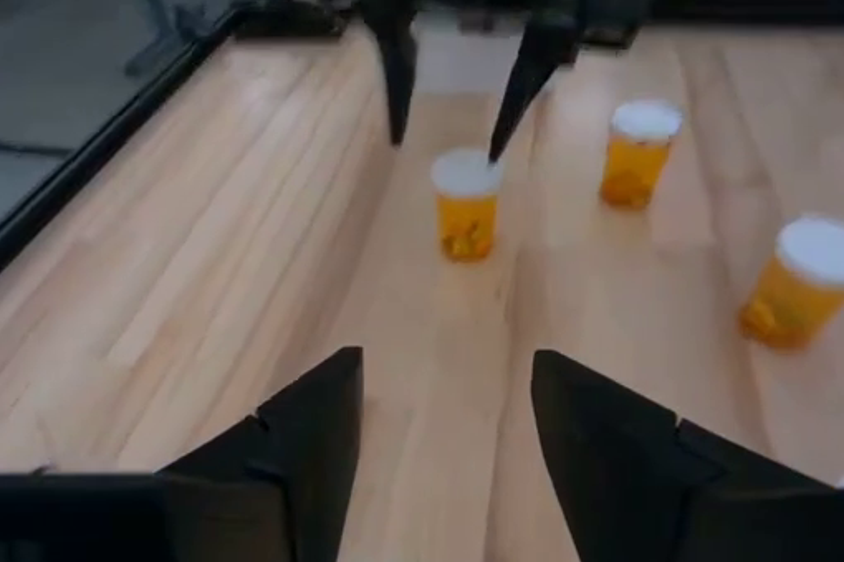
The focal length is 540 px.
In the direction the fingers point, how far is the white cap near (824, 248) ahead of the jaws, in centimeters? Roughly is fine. 17 cm or so.
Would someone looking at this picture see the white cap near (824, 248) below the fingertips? No.
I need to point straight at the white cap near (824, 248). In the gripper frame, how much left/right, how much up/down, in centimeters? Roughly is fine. It's 21 cm right and 2 cm down.
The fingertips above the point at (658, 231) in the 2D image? No.
